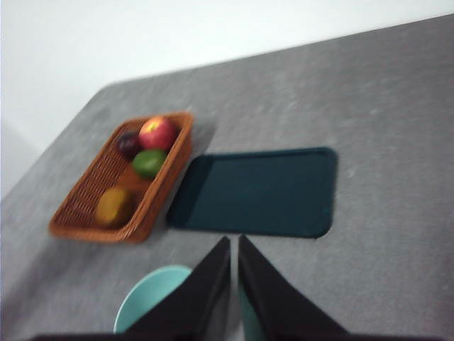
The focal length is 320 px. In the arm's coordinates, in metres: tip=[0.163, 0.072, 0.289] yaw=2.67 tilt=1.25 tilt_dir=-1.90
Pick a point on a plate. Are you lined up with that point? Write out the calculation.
Plate: at (255, 191)
Going straight down, the gripper lands: below the picture
Error right in the picture: about -0.070 m
Error up in the picture: about 0.284 m
Picture right, in the arm's axes = (cos(yaw), sin(yaw)) = (cos(2.67), sin(2.67)) = (-0.891, 0.454)
Picture up, in the arm's axes = (-sin(yaw), cos(yaw)) = (-0.454, -0.891)
Move = error right * picture right + error up * picture up = -0.070 * (-0.891, 0.454) + 0.284 * (-0.454, -0.891) = (-0.067, -0.285) m
New position = tip + move = (0.163, 0.072) + (-0.067, -0.285) = (0.096, -0.213) m
Length of the move = sqrt((-0.067)^2 + (-0.285)^2) = 0.293 m
Lined up (within 0.02 m)? 0.293 >= 0.02, so no
